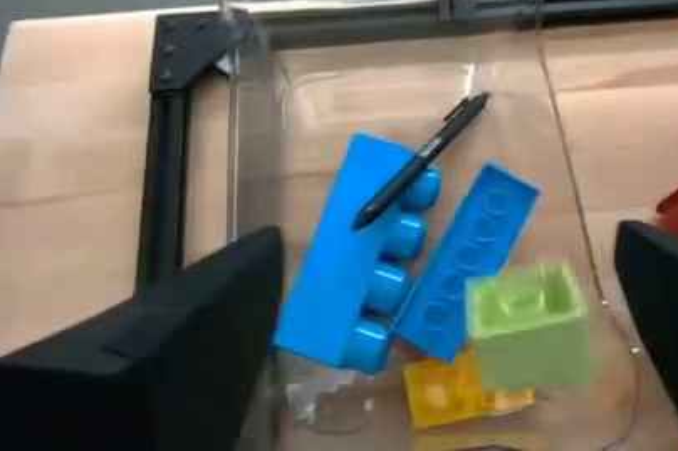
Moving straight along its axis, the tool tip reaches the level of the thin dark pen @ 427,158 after 20.8 cm.
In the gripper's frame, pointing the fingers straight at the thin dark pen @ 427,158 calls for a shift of 0.2 cm right and 5.8 cm down.
